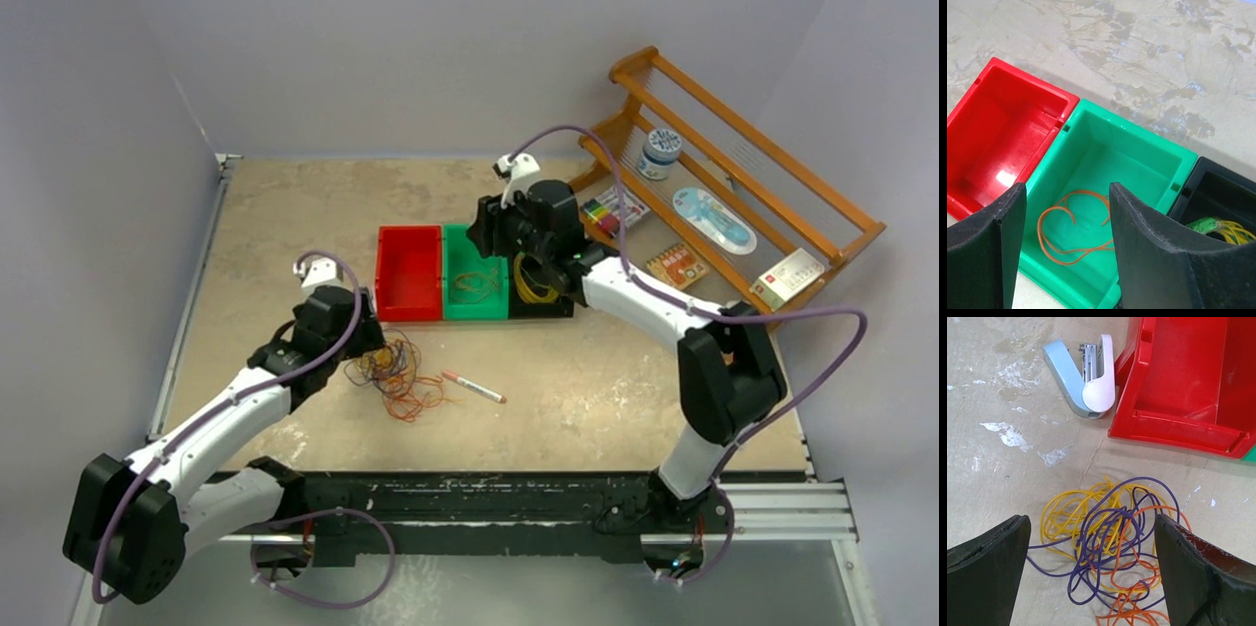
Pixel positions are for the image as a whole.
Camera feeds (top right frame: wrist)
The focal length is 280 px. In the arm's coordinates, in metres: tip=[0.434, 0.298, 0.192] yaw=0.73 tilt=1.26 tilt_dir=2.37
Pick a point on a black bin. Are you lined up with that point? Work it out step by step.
Black bin: pixel (1242, 193)
Where the gripper would land if lowered straight down: (1101, 225)
Offset right in the image ~ 0.125 m
Offset up in the image ~ 0.014 m
Image right, in the arm's axes = (cos(yaw), sin(yaw)) = (cos(0.73), sin(0.73)) = (0.745, 0.667)
Image up, in the arm's axes = (-sin(yaw), cos(yaw)) = (-0.667, 0.745)
Move = offset right * image right + offset up * image up = 0.125 * (0.745, 0.667) + 0.014 * (-0.667, 0.745) = (0.084, 0.094) m
New position = tip + move = (0.434, 0.298) + (0.084, 0.094) = (0.518, 0.392) m
Distance to move = sqrt(0.084**2 + 0.094**2) = 0.126 m
Lined up (within 0.02 m)? 0.126 >= 0.02, so no
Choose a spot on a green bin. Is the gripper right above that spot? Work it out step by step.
Green bin: pixel (1126, 141)
Where the gripper would land if lowered straight down: (1101, 225)
Offset right in the image ~ 0.033 m
Offset up in the image ~ 0.076 m
Image right, in the arm's axes = (cos(yaw), sin(yaw)) = (cos(0.73), sin(0.73)) = (0.745, 0.667)
Image up, in the arm's axes = (-sin(yaw), cos(yaw)) = (-0.667, 0.745)
Move = offset right * image right + offset up * image up = 0.033 * (0.745, 0.667) + 0.076 * (-0.667, 0.745) = (-0.026, 0.079) m
New position = tip + move = (0.434, 0.298) + (-0.026, 0.079) = (0.408, 0.377) m
Distance to move = sqrt((-0.026)**2 + 0.079**2) = 0.083 m
Lined up (within 0.02 m)? 0.083 >= 0.02, so no
